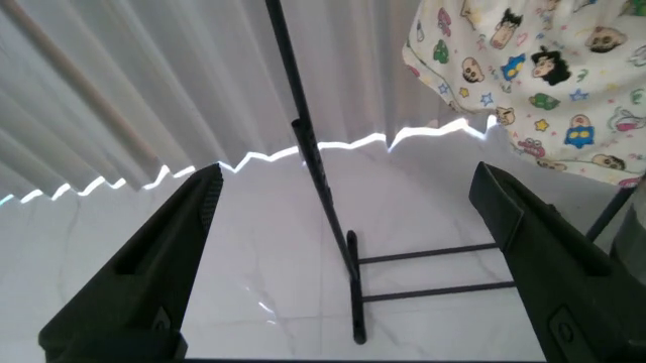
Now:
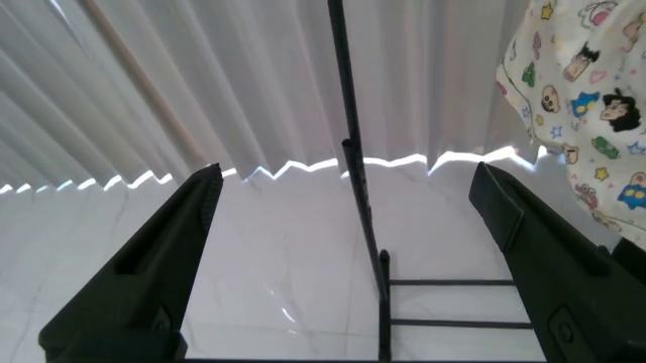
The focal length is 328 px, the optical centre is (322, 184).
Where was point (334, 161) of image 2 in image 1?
[295, 149]
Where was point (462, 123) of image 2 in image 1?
[415, 99]
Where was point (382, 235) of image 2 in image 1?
[344, 218]
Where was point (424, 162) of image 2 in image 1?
[383, 141]
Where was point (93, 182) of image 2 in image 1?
[39, 193]
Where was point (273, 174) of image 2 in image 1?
[233, 168]
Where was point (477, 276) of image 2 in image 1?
[441, 246]
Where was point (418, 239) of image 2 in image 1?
[383, 217]
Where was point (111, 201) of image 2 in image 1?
[61, 210]
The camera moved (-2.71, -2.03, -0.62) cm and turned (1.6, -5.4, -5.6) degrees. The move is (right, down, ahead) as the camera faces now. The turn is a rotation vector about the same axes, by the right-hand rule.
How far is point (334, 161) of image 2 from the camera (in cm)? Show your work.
Same point in image 1: (295, 149)
Lens distortion: small
Corrected for the turn = (295, 149) rotated by (-1.6, 5.4, 5.6) degrees = (329, 157)
Disparity in x = 329 - 334 = -5 px, too small to triangulate
Depth by eye ≈ 162.6 cm
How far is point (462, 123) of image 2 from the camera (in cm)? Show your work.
Same point in image 1: (415, 99)
Lens distortion: small
Corrected for the turn = (415, 99) rotated by (-1.6, 5.4, 5.6) degrees = (456, 117)
Disparity in x = 456 - 462 = -6 px, too small to triangulate
Depth by eye ≈ 136.5 cm
